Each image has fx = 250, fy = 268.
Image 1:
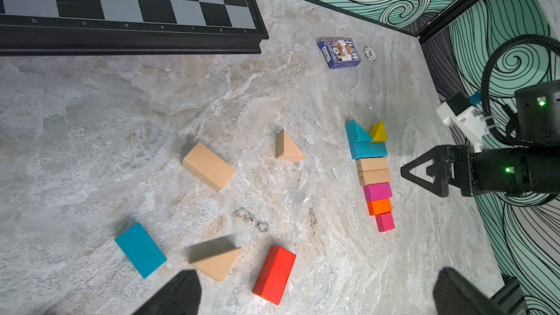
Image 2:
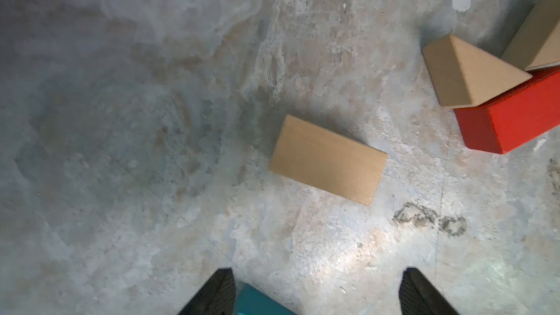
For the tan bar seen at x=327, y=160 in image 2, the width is 2.9 centimetres.
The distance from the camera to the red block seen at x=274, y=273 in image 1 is 31.3 centimetres.
